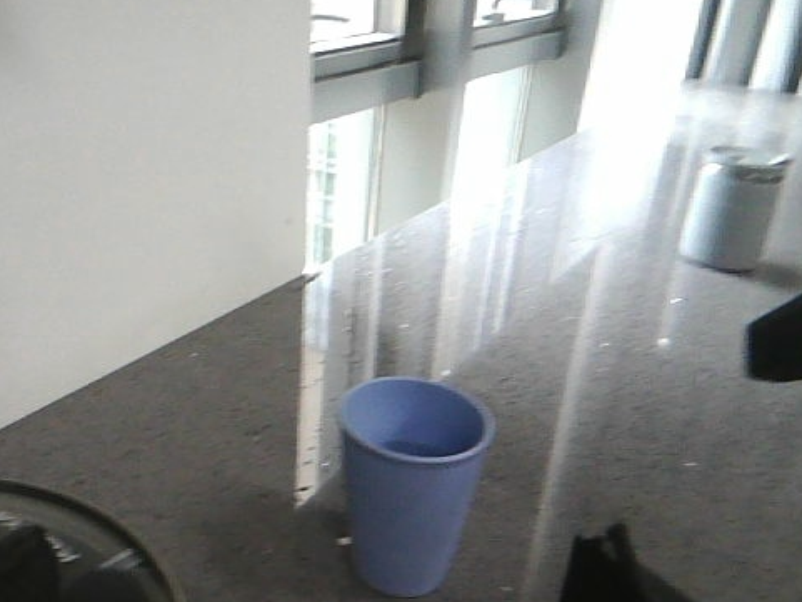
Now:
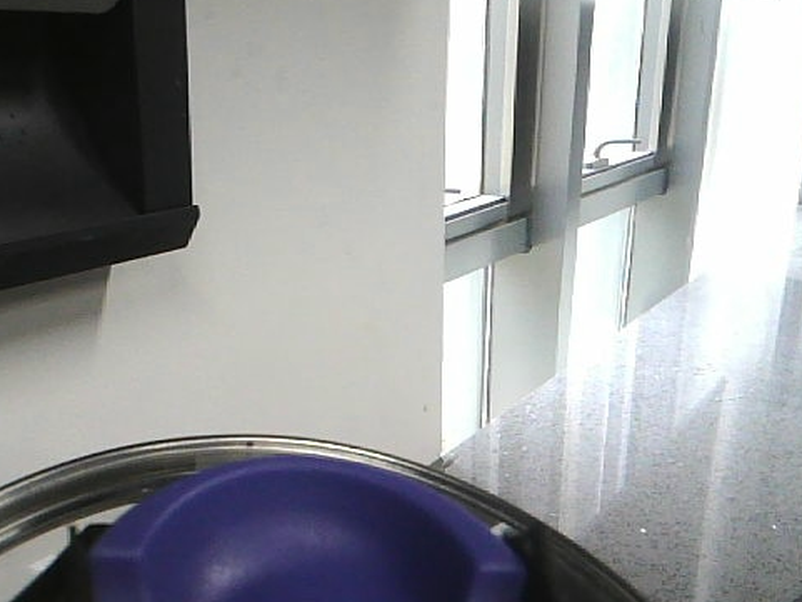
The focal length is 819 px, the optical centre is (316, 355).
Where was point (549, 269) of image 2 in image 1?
[439, 120]
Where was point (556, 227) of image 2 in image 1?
[447, 77]
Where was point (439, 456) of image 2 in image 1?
[301, 272]
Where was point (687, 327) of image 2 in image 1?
[558, 176]
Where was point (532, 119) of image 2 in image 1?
out of view
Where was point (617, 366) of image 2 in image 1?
[487, 206]
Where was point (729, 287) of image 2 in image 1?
[604, 144]
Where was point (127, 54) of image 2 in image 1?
out of view
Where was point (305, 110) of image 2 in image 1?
out of view
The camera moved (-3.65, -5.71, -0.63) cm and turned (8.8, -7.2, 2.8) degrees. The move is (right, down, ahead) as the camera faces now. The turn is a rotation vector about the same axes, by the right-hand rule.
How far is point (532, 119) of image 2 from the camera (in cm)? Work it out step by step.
In image 1: out of view, so can't triangulate
Estimated depth ≈ 155.2 cm
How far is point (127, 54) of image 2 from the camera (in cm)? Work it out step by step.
In image 1: out of view, so can't triangulate
Estimated depth ≈ 38.7 cm
